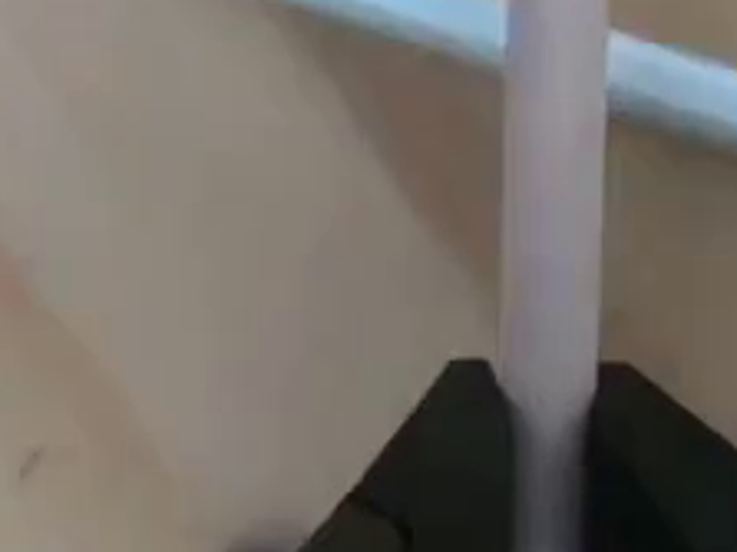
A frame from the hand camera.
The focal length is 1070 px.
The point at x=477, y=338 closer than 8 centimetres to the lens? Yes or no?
No
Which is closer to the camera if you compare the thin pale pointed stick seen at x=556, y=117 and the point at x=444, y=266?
thin pale pointed stick seen at x=556, y=117
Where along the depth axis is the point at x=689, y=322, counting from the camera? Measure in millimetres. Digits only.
117
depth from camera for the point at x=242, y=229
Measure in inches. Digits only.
5.2
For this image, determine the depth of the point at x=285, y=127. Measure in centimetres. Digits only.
12.8
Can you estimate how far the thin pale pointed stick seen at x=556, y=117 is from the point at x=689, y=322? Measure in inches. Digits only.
1.2
